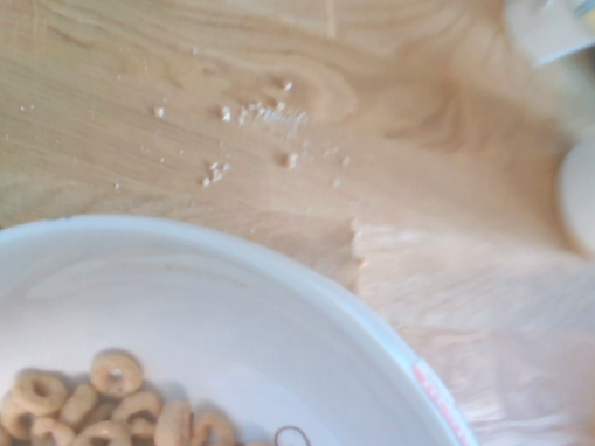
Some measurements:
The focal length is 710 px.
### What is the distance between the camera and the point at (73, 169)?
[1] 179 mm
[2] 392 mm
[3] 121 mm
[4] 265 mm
4

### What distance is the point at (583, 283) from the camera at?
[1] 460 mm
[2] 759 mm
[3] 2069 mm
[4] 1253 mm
1

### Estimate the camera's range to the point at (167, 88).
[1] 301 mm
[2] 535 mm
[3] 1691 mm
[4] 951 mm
1

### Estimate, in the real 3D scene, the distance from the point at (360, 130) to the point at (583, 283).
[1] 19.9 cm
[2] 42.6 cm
1

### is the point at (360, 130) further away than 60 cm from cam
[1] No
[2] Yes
1

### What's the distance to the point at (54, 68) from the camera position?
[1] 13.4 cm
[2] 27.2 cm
2

